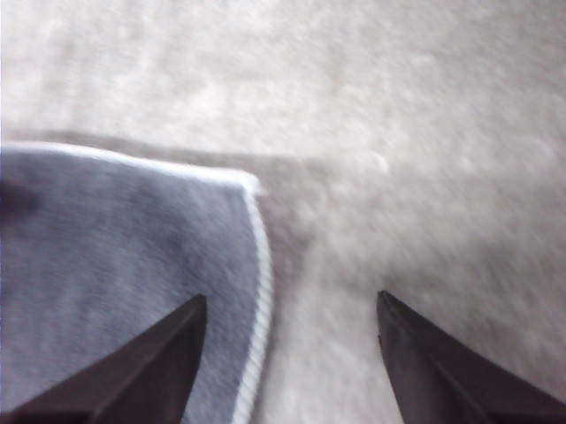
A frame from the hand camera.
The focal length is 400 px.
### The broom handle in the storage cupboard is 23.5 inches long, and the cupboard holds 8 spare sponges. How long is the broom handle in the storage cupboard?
23.5 inches

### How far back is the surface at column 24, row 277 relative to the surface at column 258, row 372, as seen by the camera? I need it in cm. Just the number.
11.1

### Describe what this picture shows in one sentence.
Two dark gripper fingers are positioned over a dark grey-blue cloth with a pale edge, lying on a mottled grey-brown surface.

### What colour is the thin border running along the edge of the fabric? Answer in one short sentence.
The border is white.

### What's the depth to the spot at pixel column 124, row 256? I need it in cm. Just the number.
20.3

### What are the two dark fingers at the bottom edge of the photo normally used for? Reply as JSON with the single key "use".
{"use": "gripping and holding objects"}

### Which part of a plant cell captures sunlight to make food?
The chloroplast

